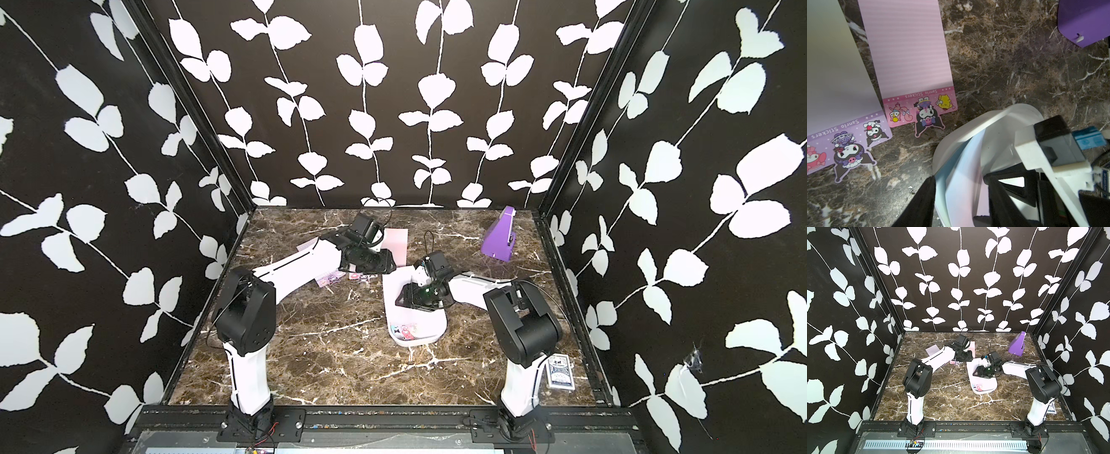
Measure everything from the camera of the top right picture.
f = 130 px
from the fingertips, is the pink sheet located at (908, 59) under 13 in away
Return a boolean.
true
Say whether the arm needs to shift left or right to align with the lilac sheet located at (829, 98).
The answer is left.
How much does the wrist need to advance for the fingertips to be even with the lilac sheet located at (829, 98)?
Looks like 6.4 cm.
